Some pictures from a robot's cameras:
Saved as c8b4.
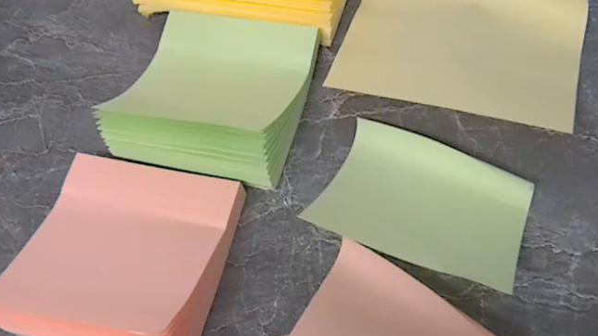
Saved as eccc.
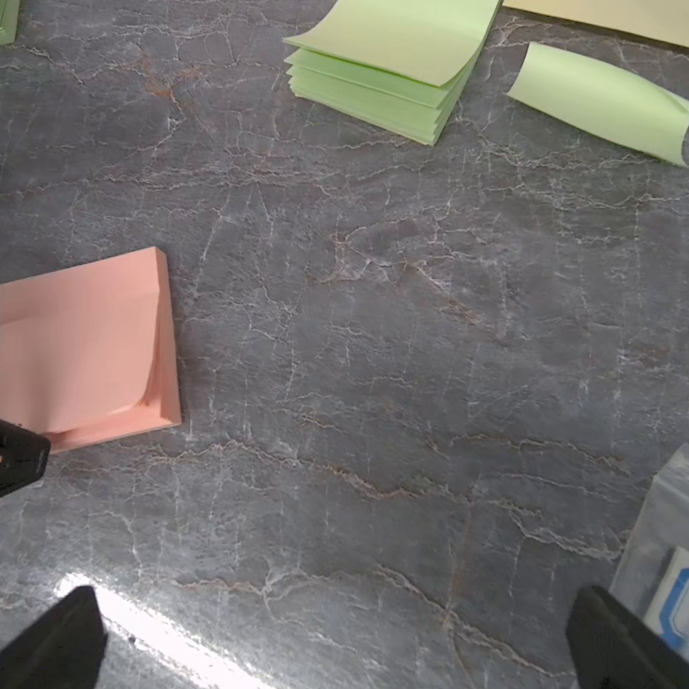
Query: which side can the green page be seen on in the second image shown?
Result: right
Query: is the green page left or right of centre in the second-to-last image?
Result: right
